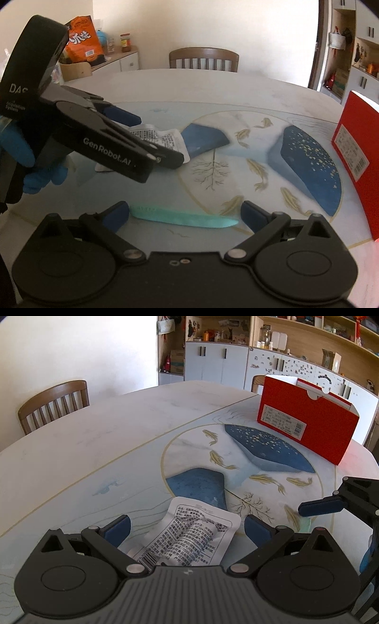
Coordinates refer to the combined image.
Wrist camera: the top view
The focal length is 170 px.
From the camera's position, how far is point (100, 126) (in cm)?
10.9

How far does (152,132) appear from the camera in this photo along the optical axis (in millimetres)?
214

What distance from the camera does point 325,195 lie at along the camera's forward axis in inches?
6.27

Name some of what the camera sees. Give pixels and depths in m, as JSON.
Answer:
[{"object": "mint-green strip", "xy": [185, 216], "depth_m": 0.148}]

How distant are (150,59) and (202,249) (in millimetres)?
1269

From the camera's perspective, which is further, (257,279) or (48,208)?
(48,208)

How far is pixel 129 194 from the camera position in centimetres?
16.9

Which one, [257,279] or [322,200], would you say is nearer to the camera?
[257,279]

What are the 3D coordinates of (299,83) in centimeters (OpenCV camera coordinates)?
(86.5, -59.1, 103.2)

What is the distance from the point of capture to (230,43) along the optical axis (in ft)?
3.114

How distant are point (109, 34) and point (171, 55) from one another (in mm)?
544

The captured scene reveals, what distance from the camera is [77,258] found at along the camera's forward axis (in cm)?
4.5

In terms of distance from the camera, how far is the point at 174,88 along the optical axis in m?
0.394

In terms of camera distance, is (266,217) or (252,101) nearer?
(266,217)

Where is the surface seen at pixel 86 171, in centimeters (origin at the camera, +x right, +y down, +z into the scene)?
(-12.1, 1.2, 19.3)

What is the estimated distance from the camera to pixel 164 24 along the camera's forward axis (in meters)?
0.902

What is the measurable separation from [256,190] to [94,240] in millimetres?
155

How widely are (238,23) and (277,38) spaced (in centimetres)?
28.3
